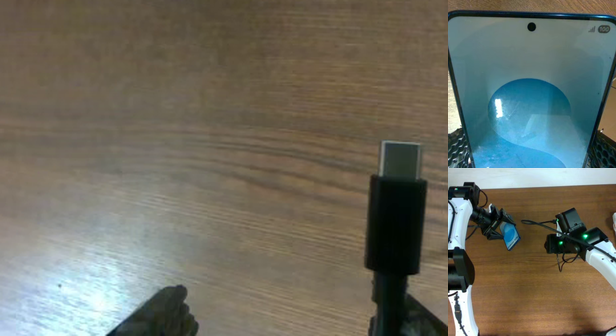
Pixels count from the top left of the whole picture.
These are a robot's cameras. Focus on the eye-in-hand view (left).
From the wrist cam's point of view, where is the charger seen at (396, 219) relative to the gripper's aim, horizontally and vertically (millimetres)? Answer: 22 mm to the right; 22 mm up
